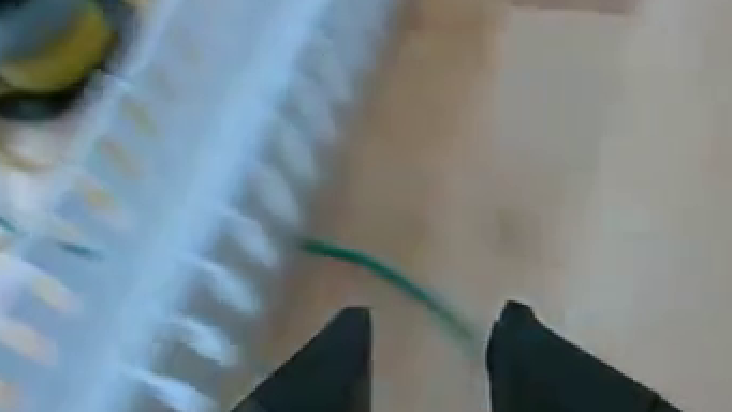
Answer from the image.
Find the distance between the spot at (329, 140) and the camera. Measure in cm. That's 22.5 cm.
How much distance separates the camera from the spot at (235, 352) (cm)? About 19.3 cm.
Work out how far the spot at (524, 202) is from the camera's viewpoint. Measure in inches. Depth: 8.1 in.
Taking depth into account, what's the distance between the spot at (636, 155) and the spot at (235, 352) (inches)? It comes to 5.1 in.
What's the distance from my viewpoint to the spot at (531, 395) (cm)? 8.2 cm.
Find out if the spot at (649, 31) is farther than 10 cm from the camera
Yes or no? yes
